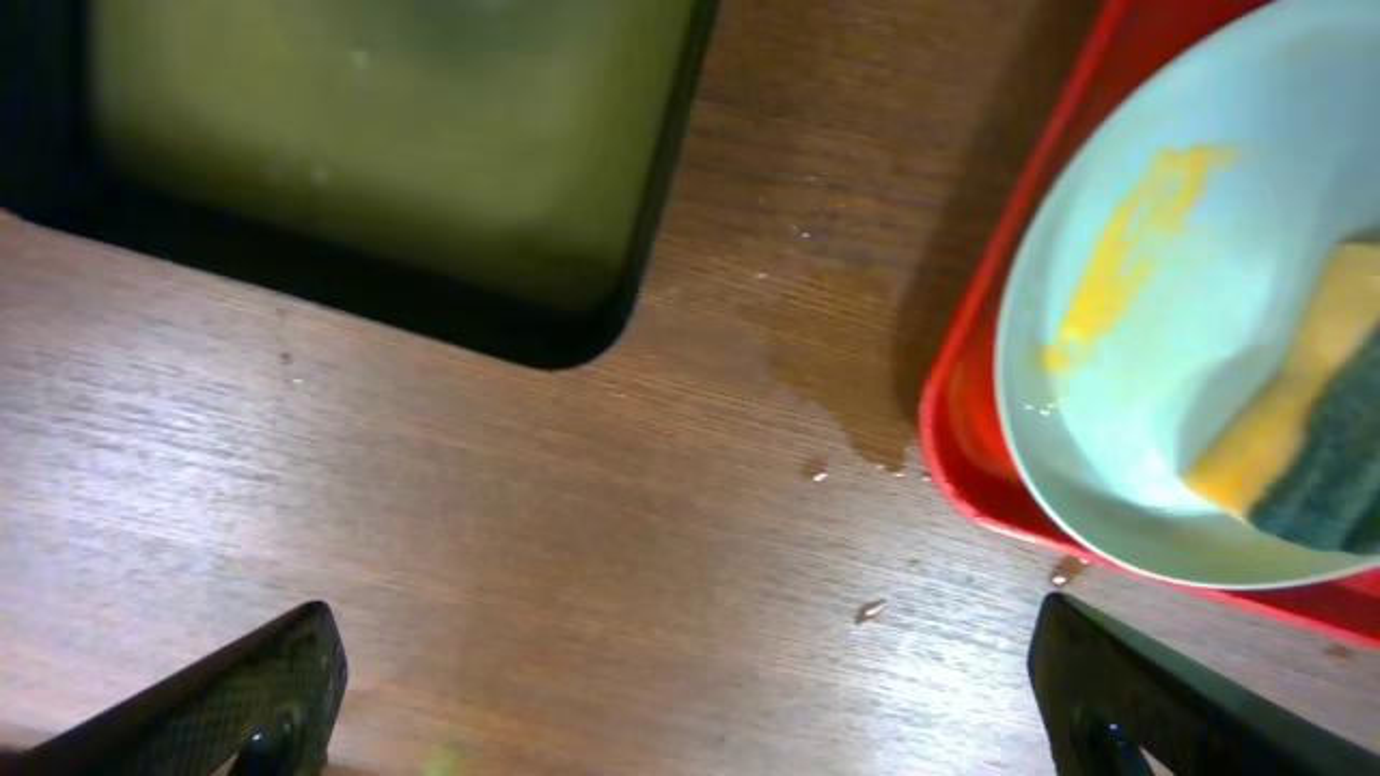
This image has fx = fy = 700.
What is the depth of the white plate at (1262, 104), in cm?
22.4
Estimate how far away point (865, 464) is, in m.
0.253
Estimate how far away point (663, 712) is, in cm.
29.6
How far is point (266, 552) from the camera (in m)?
0.274
